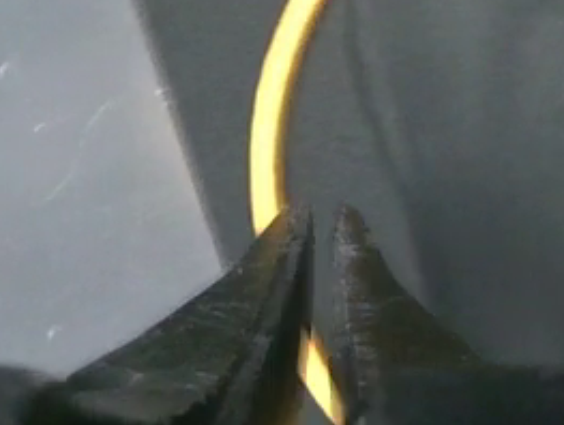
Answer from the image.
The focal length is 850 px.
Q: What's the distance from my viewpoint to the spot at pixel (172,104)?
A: 217 millimeters
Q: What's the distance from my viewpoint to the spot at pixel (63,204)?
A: 240 millimeters
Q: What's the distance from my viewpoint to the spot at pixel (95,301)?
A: 246 millimeters
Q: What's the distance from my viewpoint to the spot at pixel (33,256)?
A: 249 millimeters
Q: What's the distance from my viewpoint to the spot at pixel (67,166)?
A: 236 millimeters
